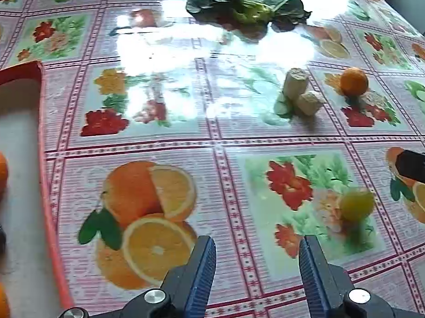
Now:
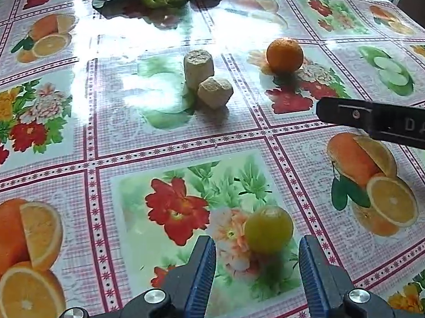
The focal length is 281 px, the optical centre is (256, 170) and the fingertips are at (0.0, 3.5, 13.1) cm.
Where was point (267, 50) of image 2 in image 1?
[341, 76]
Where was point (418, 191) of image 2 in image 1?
out of view
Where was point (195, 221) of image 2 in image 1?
[304, 194]
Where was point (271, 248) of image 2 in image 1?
[357, 218]
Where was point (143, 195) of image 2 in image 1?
[264, 171]
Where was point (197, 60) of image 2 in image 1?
[298, 76]
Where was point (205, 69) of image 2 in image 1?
[304, 84]
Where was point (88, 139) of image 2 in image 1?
[211, 123]
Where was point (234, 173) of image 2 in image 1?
[326, 164]
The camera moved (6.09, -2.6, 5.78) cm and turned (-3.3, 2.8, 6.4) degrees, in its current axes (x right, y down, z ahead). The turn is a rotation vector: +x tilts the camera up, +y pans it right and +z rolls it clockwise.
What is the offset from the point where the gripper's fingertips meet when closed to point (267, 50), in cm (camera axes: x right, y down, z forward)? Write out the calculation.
In image 1: (341, 76)
Lens distortion: too large to triangulate
Estimated depth ≈ 24.3 cm
Right of the camera ≈ 1.0 cm
Down from the camera ≈ -11.1 cm
Offset = (right, down, depth) - fingertips = (1.0, -11.1, 24.3) - (0.0, 3.5, 13.1) = (1.0, -14.6, 11.2) cm
If I closed now, would that point be between the fingertips? no
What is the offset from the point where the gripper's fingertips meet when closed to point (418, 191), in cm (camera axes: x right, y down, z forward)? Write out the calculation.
In image 1: out of view, so can't triangulate
Estimated depth ≈ 20.6 cm
Right of the camera ≈ 13.5 cm
Down from the camera ≈ 1.8 cm
Offset = (right, down, depth) - fingertips = (13.5, 1.8, 20.6) - (0.0, 3.5, 13.1) = (13.5, -1.7, 7.5) cm
If I closed now, would that point be between the fingertips? no
